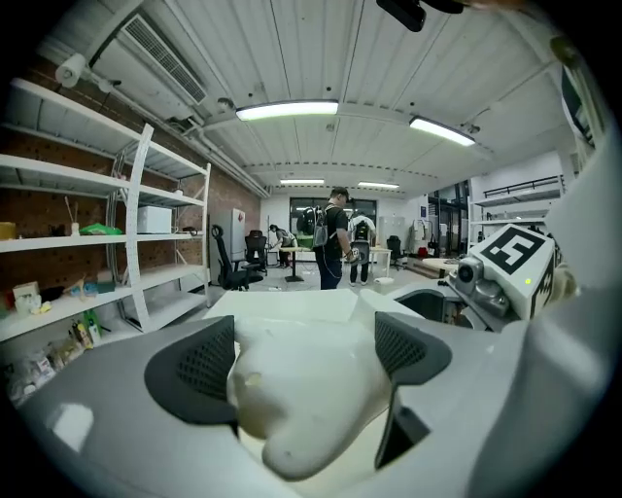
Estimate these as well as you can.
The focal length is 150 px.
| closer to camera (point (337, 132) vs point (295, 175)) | point (337, 132) |
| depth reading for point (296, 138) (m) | 2.60 |
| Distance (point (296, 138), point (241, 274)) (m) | 2.78 |
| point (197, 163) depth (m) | 2.16 |
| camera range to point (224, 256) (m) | 1.73 |
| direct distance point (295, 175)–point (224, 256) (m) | 3.70 |
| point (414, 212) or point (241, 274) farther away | point (414, 212) |
